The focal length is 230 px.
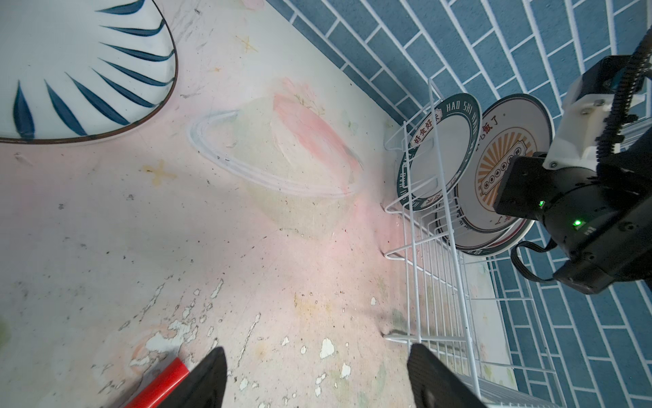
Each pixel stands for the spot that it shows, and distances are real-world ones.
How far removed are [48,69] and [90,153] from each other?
68 millimetres

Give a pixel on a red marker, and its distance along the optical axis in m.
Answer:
(159, 381), 0.156 m

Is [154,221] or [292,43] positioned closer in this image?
[154,221]

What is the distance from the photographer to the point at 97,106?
181mm

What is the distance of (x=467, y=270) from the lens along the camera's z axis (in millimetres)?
572

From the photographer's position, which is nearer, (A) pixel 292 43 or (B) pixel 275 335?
(B) pixel 275 335

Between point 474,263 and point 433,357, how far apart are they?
0.660 meters

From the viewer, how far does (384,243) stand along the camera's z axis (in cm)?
38.1

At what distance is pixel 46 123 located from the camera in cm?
16.6

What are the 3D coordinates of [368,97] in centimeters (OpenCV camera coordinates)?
(11.2, -25.5, 49.6)

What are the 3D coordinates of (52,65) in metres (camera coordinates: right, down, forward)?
(-0.204, -0.115, 0.177)

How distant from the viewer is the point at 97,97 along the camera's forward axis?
18.3 cm

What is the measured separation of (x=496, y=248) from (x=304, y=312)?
372mm

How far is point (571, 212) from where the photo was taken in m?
0.166

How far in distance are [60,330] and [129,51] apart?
219 millimetres

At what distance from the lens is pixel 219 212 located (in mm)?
223

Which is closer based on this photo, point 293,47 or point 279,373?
point 279,373

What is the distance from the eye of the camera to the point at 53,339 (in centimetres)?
13.7
